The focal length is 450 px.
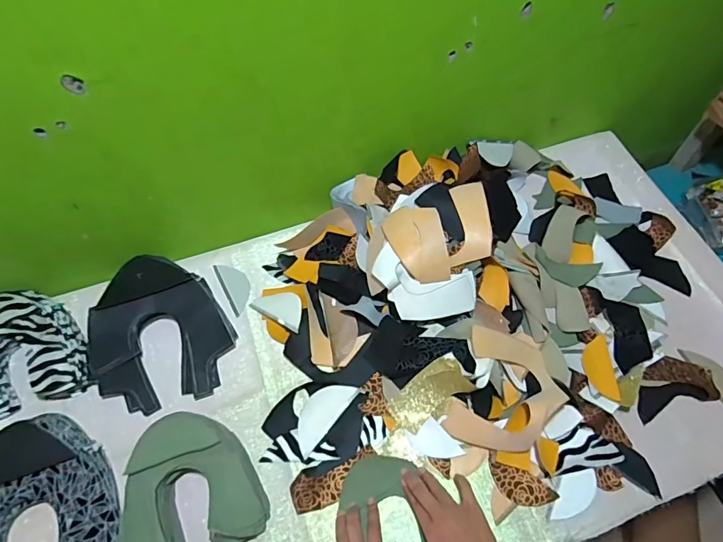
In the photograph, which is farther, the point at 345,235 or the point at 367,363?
the point at 345,235

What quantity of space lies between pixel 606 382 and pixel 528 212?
0.322 meters

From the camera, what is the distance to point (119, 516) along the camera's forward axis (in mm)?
586

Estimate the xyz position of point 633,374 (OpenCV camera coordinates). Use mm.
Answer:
(393, 150, 622)

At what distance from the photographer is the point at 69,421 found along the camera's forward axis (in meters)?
0.657

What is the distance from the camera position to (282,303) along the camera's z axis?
28.36 inches

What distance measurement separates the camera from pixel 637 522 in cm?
114.4

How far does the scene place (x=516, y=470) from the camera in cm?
59.2

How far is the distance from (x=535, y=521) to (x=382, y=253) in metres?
0.416

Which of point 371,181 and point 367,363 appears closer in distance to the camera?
point 367,363

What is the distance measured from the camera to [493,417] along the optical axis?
61.5 centimetres

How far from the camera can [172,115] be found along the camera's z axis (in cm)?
59.0

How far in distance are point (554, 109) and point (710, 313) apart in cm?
44.0

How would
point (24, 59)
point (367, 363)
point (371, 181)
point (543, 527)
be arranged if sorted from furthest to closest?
point (371, 181)
point (367, 363)
point (543, 527)
point (24, 59)

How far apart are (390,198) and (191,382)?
0.402 m

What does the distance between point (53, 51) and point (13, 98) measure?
0.217 ft

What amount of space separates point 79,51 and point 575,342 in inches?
28.63

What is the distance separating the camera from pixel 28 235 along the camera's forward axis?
0.665m

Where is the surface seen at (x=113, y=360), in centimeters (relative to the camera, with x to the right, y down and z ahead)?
(-35.4, 12.8, 68.6)

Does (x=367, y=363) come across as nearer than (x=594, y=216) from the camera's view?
Yes

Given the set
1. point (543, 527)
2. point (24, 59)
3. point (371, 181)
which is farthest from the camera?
point (371, 181)

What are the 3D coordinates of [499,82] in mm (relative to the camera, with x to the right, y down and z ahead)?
(230, -312, 732)

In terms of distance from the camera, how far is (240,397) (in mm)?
674
